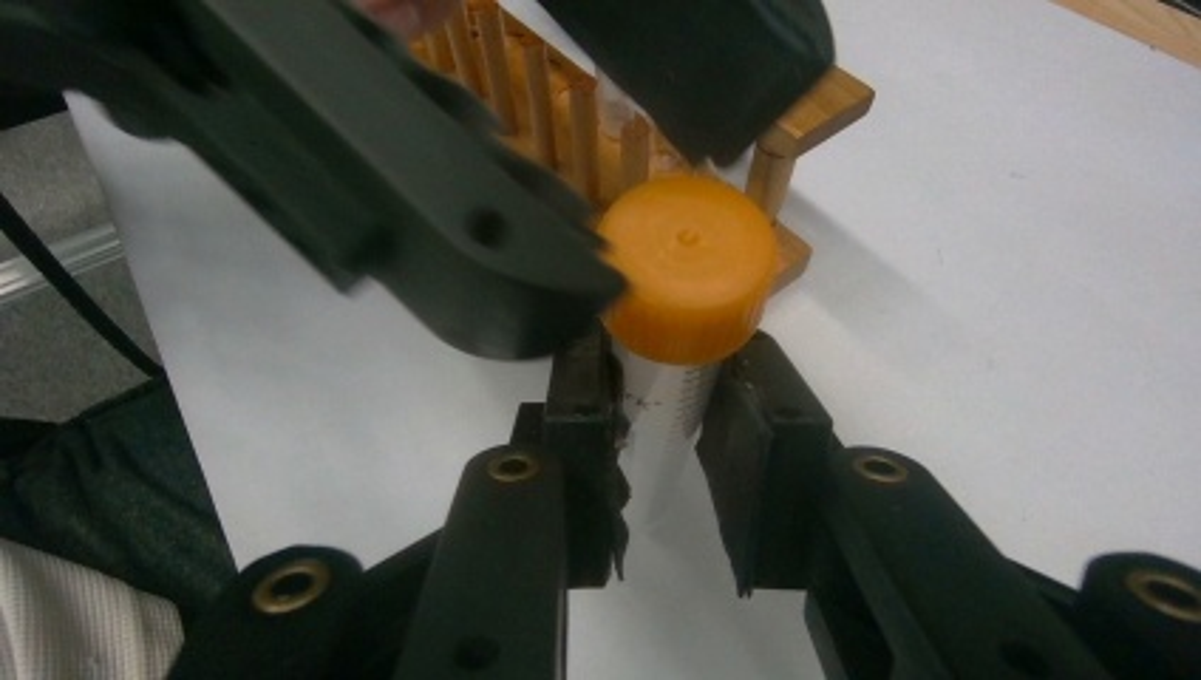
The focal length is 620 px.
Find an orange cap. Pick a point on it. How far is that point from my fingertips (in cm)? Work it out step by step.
Where the fingertips would meet: at (648, 375), depth ≈ 11.2 cm
Orange cap: at (686, 230), depth ≈ 5.7 cm
Ahead = object depth − fingertip depth = 5.7 − 11.2 = -5.5 cm
Right of the fingertips ≈ -0.1 cm
Down from the fingertips ≈ -1.7 cm
Straight-line distance = √(ahead² + right² + down²) = √((-5.5)² + (-0.1)² + (-1.7)²) = 5.8 cm
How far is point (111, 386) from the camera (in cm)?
95.2
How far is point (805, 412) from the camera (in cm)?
7.5
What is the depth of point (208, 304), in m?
0.25
